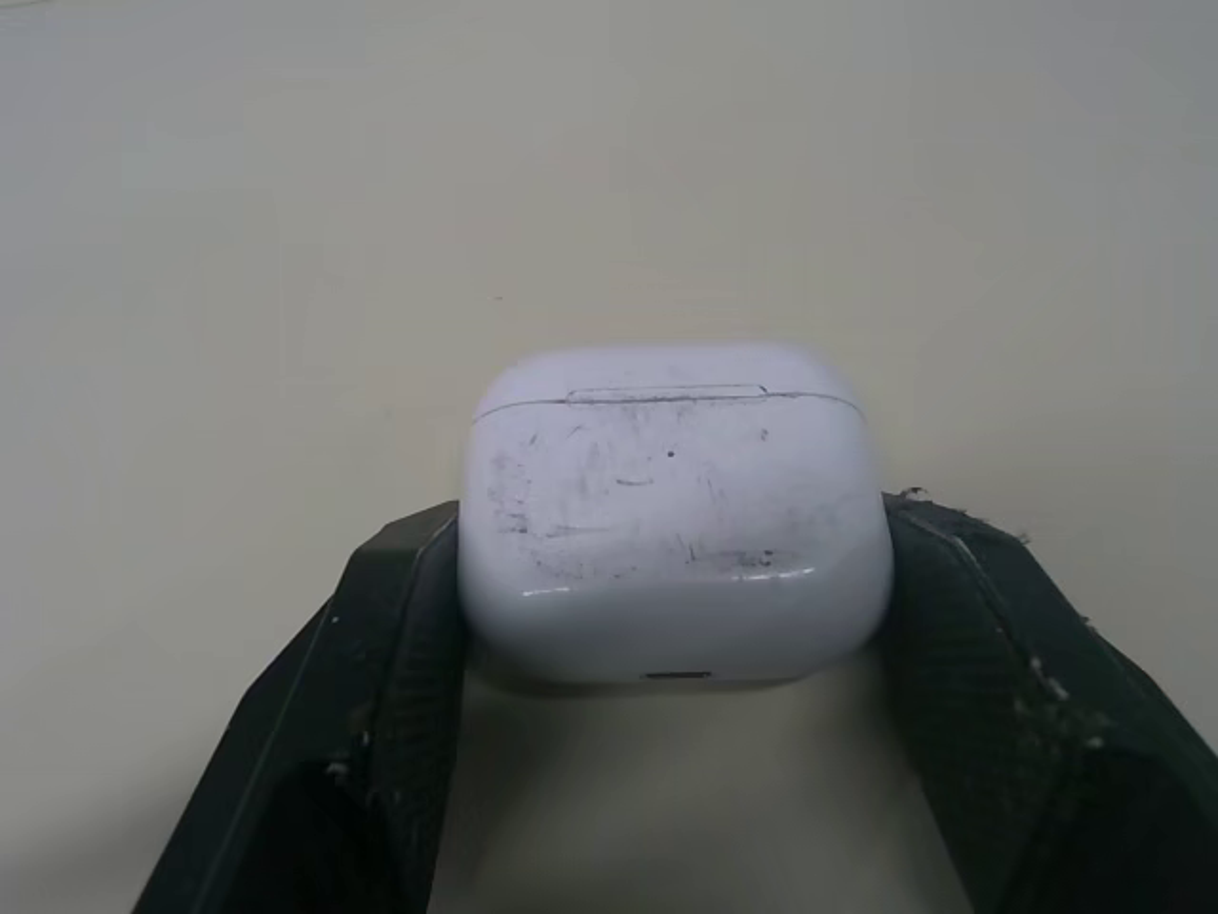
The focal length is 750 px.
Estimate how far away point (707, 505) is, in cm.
7.9
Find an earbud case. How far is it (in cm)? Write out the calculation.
Location: (676, 516)
Endpoints: (459, 524), (883, 511)
Size in pixels = sqrt((883 - 459)^2 + (524 - 511)^2) = 424 px
Real size ≈ 4.7 cm
Distance from the camera = focal length * real size / size in pixels = 750 * 4.7 / 424 = 8.3 cm
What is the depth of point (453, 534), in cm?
8.5
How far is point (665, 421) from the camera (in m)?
0.085
